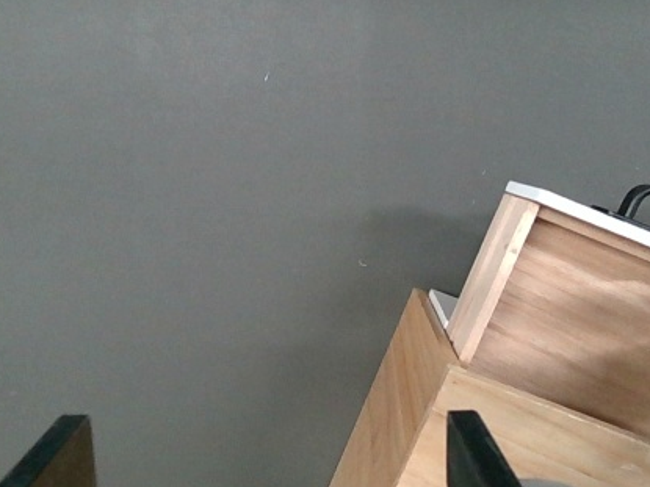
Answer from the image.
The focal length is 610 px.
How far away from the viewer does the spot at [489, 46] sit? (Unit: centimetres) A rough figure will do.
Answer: 57
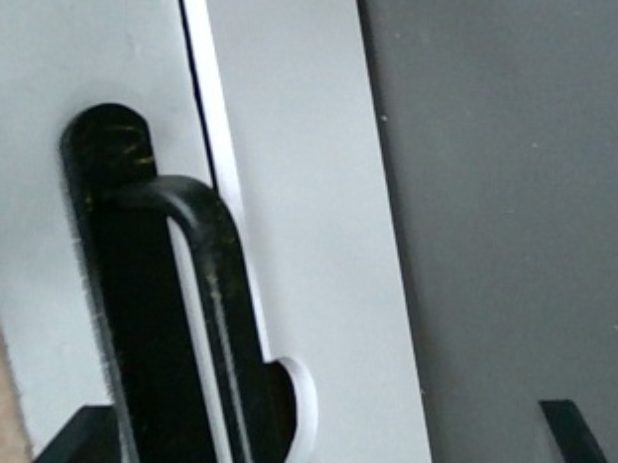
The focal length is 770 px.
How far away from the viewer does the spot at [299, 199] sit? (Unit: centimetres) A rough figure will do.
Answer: 27
